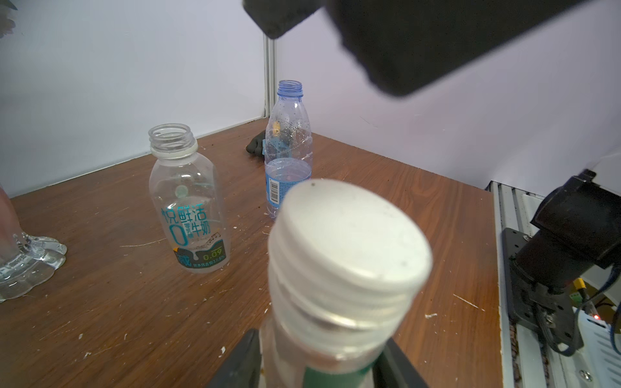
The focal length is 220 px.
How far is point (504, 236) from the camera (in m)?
0.385
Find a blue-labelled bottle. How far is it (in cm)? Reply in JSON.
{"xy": [288, 151], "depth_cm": 28.8}
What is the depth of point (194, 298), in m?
0.254
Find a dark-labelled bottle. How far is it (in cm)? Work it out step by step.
Location: (188, 207)
Edges: (171, 123), (200, 273)
Apparent size = sqrt((200 - 171)^2 + (273 - 123)^2) = 153 px
Real size: about 16.2 cm
Distance from the camera = focal length * real size / apparent size = 220 * 16.2 / 153 = 23.3 cm
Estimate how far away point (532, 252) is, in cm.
30.2
